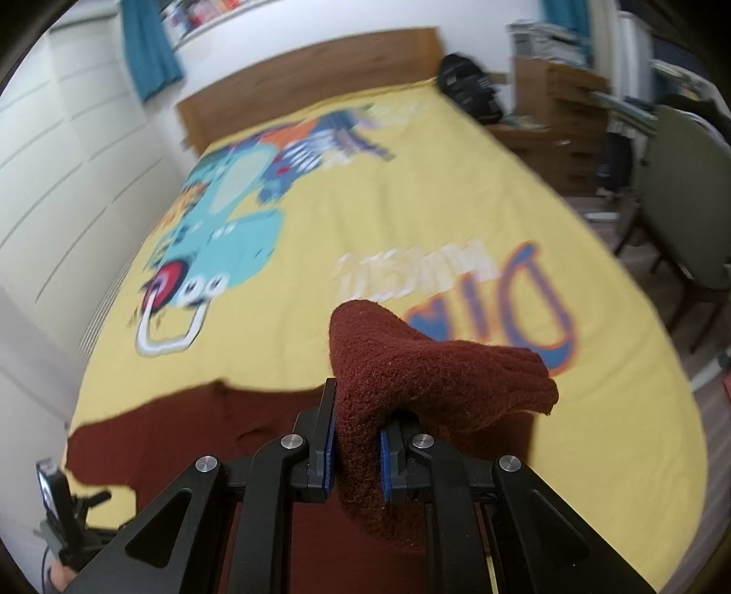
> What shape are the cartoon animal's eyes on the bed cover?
Round.
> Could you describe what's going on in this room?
Black gripper jaws are working with a dark red piece of fabric over a bed with a yellow, cartoon-printed cover. Around the bed there are pale panelled surfaces, blue curtains, wooden drawers and a chair. A second gripper-like device is partly visible at the lower left.
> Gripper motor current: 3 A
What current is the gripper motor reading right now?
The gripper motor current reads 3 A.
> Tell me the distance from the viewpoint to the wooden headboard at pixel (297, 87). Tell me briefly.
I'd estimate 114.9 cm.
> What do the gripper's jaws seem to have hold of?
They are holding a bunched-up part of a dark red fabric item.
